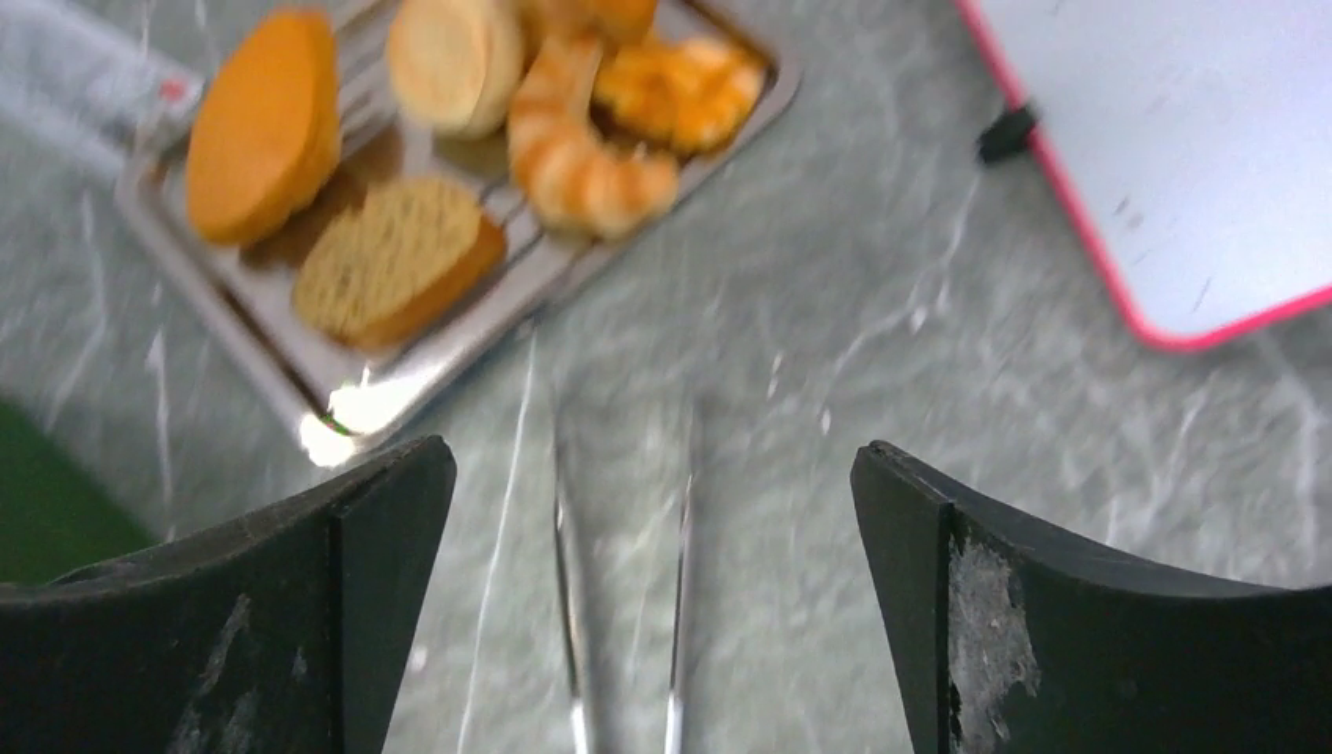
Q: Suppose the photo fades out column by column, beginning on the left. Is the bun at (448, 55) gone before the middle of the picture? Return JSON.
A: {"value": "yes"}
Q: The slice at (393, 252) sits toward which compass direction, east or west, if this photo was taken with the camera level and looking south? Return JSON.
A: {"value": "east"}
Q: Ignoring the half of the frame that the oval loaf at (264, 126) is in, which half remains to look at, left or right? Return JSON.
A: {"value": "right"}
